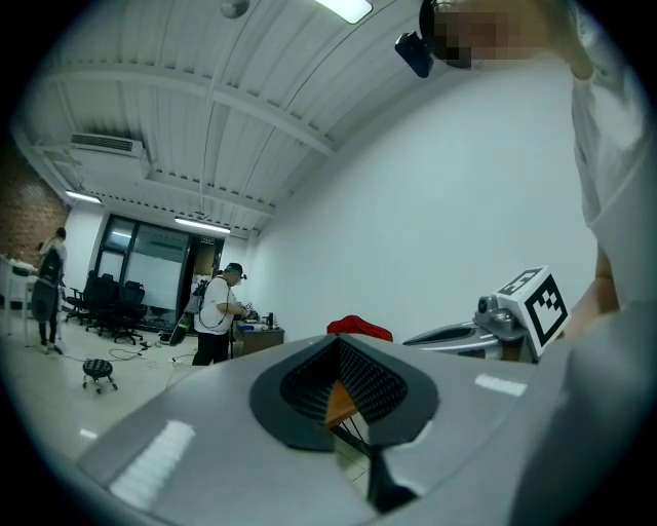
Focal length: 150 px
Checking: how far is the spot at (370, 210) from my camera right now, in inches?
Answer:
42.7 in.
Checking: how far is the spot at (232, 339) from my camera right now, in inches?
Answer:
86.8 in.
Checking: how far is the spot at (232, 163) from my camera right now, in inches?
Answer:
72.0 in.
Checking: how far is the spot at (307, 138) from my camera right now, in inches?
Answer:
53.6 in.
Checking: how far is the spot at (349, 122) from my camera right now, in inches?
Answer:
54.1 in.
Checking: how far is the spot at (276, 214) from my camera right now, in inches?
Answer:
111.2 in.
